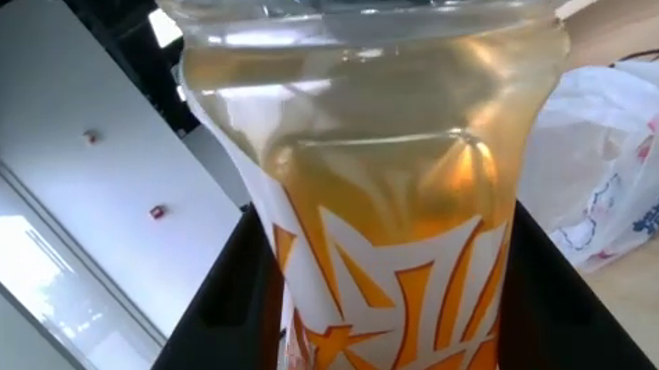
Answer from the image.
Say the depth of the surface at (631, 268). In mm, please. A rough figure will do.
366 millimetres

What depth would a depth sensor at the camera report for the surface at (630, 22)? In mm, please. A rough figure will do.
683 millimetres

What's the depth to the surface at (10, 356)? In mm, please. A rough figure will do.
2721 millimetres

Which sits in front relative to the camera, the surface at (566, 244) or the surface at (629, 69)?
the surface at (566, 244)

Okay, the surface at (573, 132) versus the surface at (200, 366): which one's closer to the camera?
the surface at (200, 366)

The surface at (629, 69) is how far from the surface at (566, 244)? In mm, please. A rough figure will do.
233 millimetres

